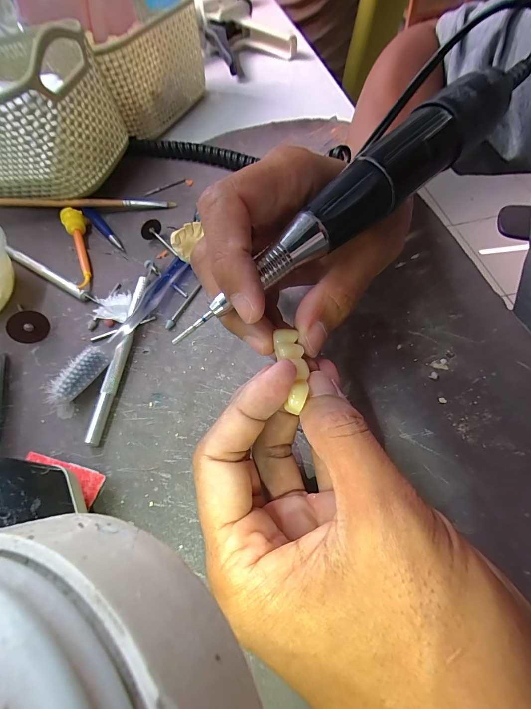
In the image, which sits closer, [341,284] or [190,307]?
[341,284]

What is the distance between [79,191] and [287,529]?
304 mm

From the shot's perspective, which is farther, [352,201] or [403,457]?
[403,457]

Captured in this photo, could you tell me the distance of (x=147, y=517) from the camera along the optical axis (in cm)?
15.3

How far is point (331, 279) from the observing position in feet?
0.433

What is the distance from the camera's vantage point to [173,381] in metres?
0.191

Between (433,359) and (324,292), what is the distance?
9.2cm

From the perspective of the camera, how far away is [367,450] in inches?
3.73

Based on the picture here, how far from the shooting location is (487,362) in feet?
0.578

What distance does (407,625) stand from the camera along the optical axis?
0.071m

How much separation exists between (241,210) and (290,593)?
118 millimetres

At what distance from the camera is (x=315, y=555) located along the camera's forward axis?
92 mm

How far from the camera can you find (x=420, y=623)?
0.070 m

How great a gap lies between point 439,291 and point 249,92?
36.5 cm

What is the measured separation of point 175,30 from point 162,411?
0.378 meters

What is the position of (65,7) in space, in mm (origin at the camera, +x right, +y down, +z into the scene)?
(-205, -354, 326)

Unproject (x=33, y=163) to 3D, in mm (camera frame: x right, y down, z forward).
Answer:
(-180, -148, 247)

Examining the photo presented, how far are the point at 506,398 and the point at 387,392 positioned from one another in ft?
0.194

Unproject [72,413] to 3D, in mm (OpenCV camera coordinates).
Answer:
(-113, 34, 187)

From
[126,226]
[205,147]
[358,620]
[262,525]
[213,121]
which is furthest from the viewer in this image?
[213,121]

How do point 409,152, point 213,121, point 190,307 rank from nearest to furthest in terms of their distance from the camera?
point 409,152 → point 190,307 → point 213,121

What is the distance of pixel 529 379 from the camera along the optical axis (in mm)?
169

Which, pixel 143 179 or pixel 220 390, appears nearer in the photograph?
pixel 220 390
